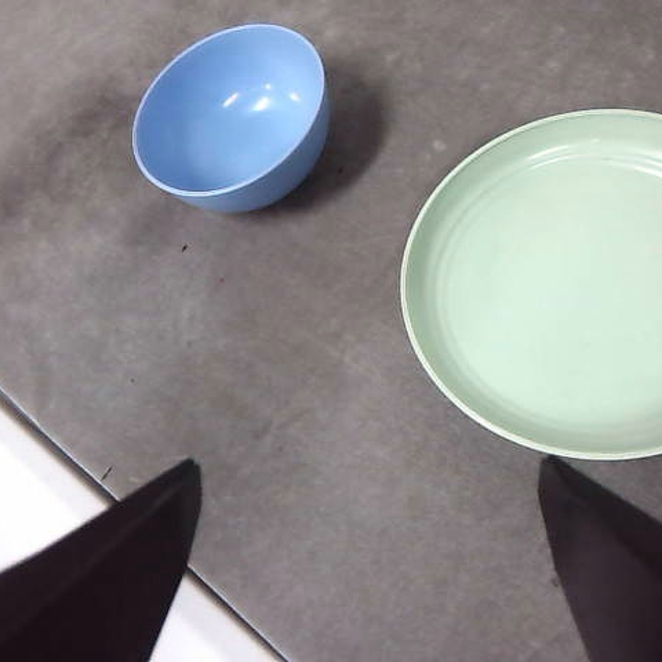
<question>What's the minimum gripper opening that fits around the bowl seen at <231, 120>?</question>
<answer>13.0 cm</answer>
<question>Tell me which of the plate seen at <602, 265> and the bowl seen at <231, 120> sits nearer to the lens.</question>
<answer>The plate</answer>
<question>need distance the bowl seen at <231, 120> to the plate seen at <602, 265></question>
<answer>27.8 cm</answer>
